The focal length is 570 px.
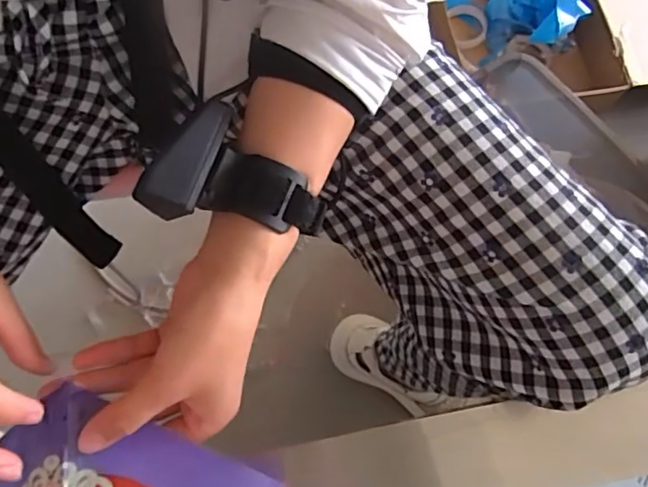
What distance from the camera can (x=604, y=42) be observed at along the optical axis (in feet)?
3.131

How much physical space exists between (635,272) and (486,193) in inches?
3.68

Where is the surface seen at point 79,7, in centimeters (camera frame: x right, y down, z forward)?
(-14.2, -13.7, 32.1)

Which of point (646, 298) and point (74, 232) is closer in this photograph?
point (646, 298)

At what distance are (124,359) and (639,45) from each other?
110.1 centimetres

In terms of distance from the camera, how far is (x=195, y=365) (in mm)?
290

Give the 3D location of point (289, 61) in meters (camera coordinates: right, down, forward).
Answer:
(-0.020, -0.108, 0.328)

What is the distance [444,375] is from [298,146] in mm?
255

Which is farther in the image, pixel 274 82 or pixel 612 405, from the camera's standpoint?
pixel 612 405

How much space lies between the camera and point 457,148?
340 mm

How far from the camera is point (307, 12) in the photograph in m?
0.312

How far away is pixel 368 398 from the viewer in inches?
32.02

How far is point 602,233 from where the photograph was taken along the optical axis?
12.94 inches

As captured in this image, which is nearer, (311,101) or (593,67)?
(311,101)

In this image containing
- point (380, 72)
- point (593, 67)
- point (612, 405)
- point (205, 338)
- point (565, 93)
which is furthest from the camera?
point (593, 67)

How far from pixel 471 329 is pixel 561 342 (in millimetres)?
69

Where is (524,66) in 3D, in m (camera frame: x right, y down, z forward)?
(0.280, -0.250, 0.781)

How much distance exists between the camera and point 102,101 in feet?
1.283

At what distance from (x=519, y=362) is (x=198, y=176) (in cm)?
22.9

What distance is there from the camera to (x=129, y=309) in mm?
864

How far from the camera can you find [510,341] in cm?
36.5

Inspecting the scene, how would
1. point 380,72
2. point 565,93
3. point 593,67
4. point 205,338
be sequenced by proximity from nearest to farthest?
point 205,338 → point 380,72 → point 565,93 → point 593,67

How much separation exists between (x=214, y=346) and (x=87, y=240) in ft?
0.639
